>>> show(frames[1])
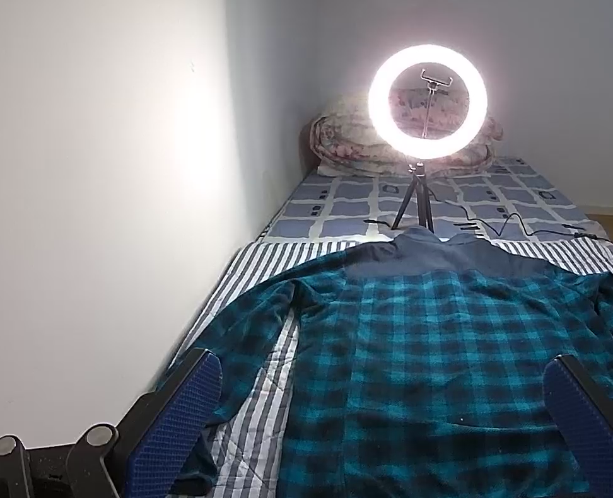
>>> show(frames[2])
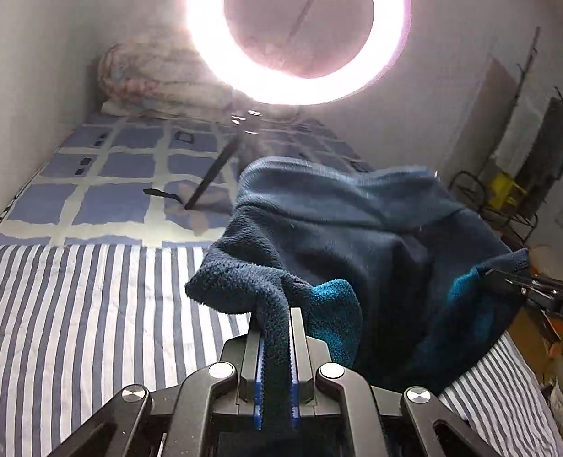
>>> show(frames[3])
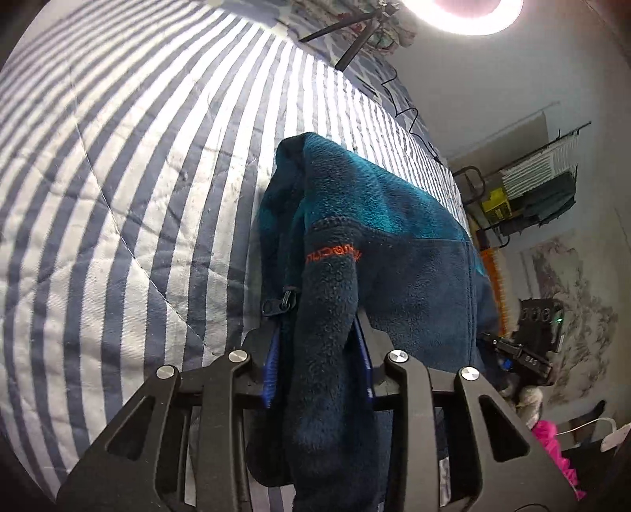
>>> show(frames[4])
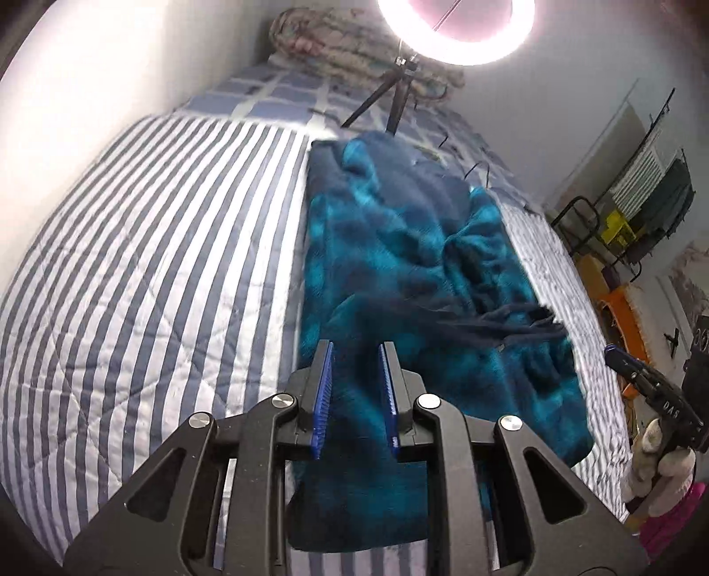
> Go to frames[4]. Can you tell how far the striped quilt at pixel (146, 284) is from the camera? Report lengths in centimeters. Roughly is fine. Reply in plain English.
Relative to the camera, the striped quilt at pixel (146, 284) sits at a depth of 18 centimeters.
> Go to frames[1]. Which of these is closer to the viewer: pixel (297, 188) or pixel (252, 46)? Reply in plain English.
Between pixel (252, 46) and pixel (297, 188), the nearer to the camera turns out to be pixel (252, 46).
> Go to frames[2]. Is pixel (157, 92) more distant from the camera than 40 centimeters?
Yes.
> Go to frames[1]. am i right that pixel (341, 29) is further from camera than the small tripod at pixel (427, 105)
Yes.
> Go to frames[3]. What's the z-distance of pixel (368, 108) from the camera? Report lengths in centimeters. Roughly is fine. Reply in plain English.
From the lens, pixel (368, 108) is about 40 centimeters away.
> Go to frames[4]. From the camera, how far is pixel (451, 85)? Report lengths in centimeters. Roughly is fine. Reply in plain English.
The photo places pixel (451, 85) at a depth of 85 centimeters.
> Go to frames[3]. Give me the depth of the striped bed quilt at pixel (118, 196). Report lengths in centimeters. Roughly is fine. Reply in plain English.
The striped bed quilt at pixel (118, 196) sits 10 centimeters from the camera.
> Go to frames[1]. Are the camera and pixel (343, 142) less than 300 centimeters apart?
Yes.
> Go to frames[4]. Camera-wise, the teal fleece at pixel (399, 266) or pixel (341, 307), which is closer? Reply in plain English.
Between the teal fleece at pixel (399, 266) and pixel (341, 307), the one that comes first in depth is pixel (341, 307).
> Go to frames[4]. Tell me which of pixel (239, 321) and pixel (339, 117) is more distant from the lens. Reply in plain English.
Between pixel (239, 321) and pixel (339, 117), the one lying at greater depth is pixel (339, 117).
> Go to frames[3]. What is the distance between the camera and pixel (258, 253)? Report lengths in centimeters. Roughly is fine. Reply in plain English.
The depth of pixel (258, 253) is 15 centimeters.
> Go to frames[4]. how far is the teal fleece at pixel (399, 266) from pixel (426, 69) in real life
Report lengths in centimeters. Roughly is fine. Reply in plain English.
The 3D distance between pixel (426, 69) and the teal fleece at pixel (399, 266) comes to 98 centimeters.
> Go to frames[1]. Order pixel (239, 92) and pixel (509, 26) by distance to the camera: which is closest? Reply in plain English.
In the depth comparison of pixel (239, 92) and pixel (509, 26), the closer one is pixel (239, 92).
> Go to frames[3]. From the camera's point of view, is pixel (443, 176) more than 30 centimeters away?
Yes.
